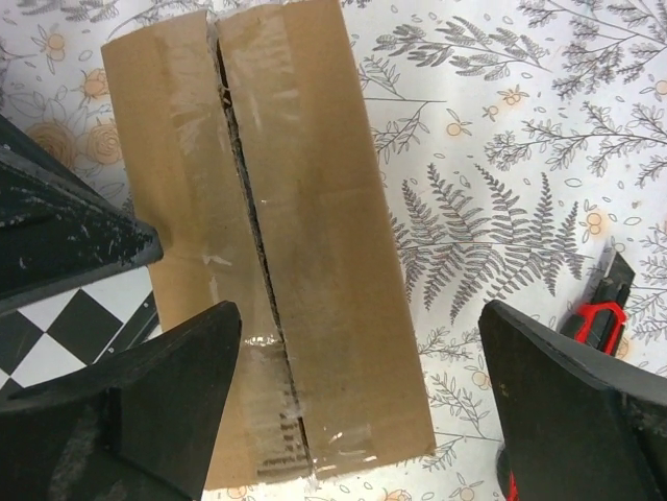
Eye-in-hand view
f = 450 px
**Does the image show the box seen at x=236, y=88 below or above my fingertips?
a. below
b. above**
b. above

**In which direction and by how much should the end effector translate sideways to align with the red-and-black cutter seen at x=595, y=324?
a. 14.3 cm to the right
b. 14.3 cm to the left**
a. 14.3 cm to the right

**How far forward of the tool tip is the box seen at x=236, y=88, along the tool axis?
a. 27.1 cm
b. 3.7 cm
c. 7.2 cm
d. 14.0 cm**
c. 7.2 cm

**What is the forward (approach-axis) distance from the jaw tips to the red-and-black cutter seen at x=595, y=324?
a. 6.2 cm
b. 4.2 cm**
a. 6.2 cm

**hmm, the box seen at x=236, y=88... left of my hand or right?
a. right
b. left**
b. left

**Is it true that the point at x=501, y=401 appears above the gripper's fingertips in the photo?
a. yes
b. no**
b. no

